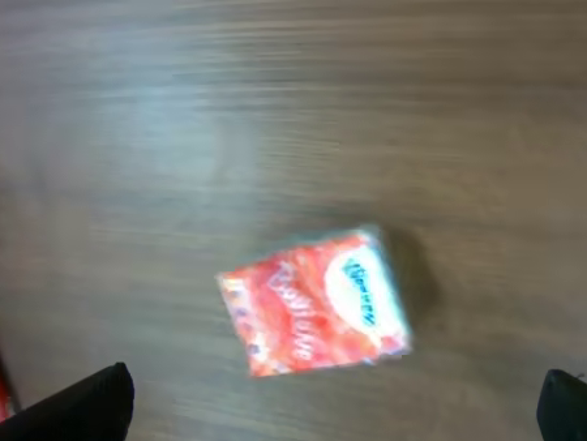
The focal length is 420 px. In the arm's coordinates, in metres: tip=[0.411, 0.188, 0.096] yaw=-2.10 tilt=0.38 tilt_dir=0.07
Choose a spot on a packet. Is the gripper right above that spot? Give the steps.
Packet: at (313, 303)
Spot straight below the gripper: (377, 299)
Gap right in the image: about -0.027 m
Gap up in the image: about -0.004 m
Image right, in the arm's axes = (cos(yaw), sin(yaw)) = (cos(-2.10), sin(-2.10)) = (-0.505, -0.863)
Image up, in the arm's axes = (-sin(yaw), cos(yaw)) = (0.863, -0.505)
Move = gap right * image right + gap up * image up = -0.027 * (-0.505, -0.863) + (-0.004) * (0.863, -0.505) = (0.010, 0.025) m
New position = tip + move = (0.411, 0.188) + (0.010, 0.025) = (0.421, 0.213) m
Distance to move = sqrt(0.010^2 + 0.025^2) = 0.027 m
Lined up (within 0.02 m)? 0.027 >= 0.02, so no
